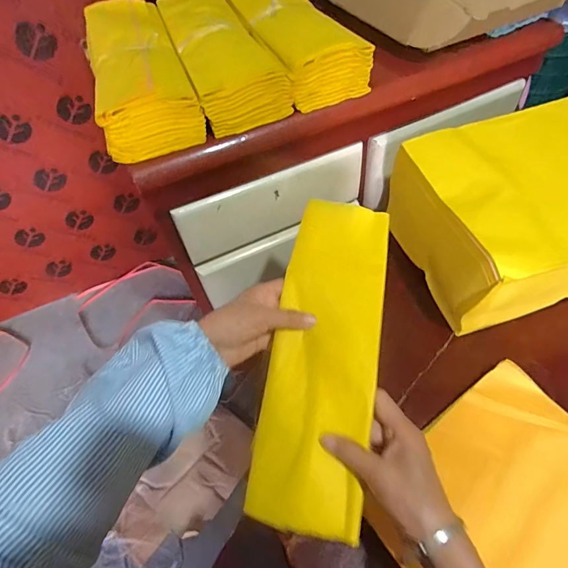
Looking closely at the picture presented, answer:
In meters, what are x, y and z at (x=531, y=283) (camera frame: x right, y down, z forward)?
(0.295, -0.002, 0.462)

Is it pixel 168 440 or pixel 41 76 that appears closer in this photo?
pixel 168 440

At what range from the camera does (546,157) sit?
1.592 feet

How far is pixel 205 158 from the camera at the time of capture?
54.3cm

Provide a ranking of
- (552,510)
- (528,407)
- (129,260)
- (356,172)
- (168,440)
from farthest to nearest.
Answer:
(129,260), (356,172), (528,407), (552,510), (168,440)

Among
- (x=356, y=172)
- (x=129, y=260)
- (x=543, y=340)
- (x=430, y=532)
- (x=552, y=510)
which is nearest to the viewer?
(x=430, y=532)

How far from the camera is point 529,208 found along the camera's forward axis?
1.516 feet

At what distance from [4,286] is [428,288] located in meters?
1.215

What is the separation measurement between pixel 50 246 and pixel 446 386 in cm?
112.1

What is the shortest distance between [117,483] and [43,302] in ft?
3.805

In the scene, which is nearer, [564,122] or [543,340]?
[564,122]

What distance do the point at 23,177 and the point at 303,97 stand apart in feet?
2.593

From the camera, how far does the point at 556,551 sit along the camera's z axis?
0.417 m

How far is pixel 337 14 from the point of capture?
72.5 centimetres

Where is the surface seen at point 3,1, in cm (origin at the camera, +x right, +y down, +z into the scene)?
(-51.4, -51.9, 70.6)

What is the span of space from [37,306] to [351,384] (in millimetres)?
1250

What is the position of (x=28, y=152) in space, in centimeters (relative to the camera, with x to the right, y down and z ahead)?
(-60.6, -31.3, 92.7)

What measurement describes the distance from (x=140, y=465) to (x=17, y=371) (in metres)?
1.072

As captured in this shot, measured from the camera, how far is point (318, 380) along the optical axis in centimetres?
40.0

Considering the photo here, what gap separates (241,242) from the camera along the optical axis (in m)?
0.697

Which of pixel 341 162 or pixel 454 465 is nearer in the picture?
pixel 454 465

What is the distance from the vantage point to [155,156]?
0.520 meters

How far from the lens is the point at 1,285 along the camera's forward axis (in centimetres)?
118.3
